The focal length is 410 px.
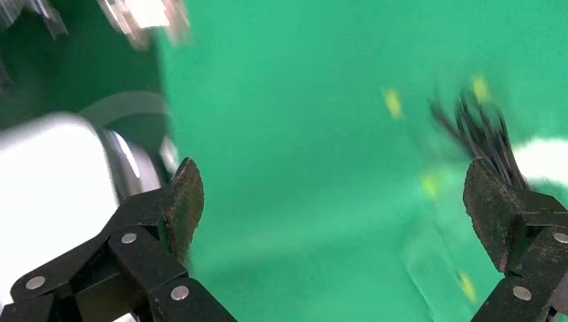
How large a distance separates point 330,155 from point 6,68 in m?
1.288

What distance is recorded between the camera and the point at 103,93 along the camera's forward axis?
1169 mm

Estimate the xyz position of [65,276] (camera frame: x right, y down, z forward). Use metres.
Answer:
(-0.048, 0.025, 0.093)

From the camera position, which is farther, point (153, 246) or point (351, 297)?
point (351, 297)

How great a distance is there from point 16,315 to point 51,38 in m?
1.371

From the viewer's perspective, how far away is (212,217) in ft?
1.015

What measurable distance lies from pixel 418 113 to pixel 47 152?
440mm

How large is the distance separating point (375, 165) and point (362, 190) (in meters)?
0.021

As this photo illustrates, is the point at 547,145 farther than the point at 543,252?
Yes

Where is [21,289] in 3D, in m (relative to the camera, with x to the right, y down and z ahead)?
(-0.055, 0.027, 0.089)

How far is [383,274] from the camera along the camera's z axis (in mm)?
283

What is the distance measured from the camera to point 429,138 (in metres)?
0.297

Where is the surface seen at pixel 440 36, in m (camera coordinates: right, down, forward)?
(0.126, -0.099, 0.313)

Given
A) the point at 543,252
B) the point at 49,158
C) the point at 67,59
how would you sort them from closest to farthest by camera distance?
the point at 543,252, the point at 49,158, the point at 67,59

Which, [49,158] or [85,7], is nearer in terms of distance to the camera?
[49,158]

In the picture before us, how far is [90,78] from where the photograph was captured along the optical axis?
1186mm

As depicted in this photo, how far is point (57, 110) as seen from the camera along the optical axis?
1.180 metres

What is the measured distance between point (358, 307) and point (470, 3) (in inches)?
9.93

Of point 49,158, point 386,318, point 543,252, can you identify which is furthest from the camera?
point 49,158

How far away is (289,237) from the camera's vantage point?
0.978 feet

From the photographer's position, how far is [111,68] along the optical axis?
1.183 metres

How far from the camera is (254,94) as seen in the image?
0.326m

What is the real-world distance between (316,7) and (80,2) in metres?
1.164
